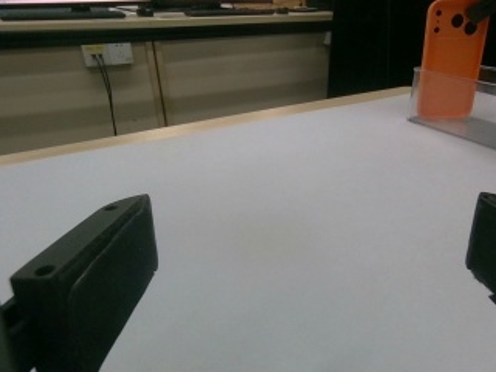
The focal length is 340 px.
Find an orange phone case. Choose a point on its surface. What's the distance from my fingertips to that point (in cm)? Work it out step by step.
Where the fingertips would meet: pixel (306, 208), depth ≈ 11.4 cm
Orange phone case: pixel (454, 39), depth ≈ 44.0 cm
Forward = object depth − fingertip depth = 44.0 − 11.4 = 32.6 cm
Right of the fingertips ≈ 22.3 cm
Down from the fingertips ≈ -20.1 cm
Total distance = √(forward² + right² + down²) = √(32.6² + 22.3² + (-20.1)²) = 44.3 cm
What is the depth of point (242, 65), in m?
1.599
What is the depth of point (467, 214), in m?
0.281
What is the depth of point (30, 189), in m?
0.310
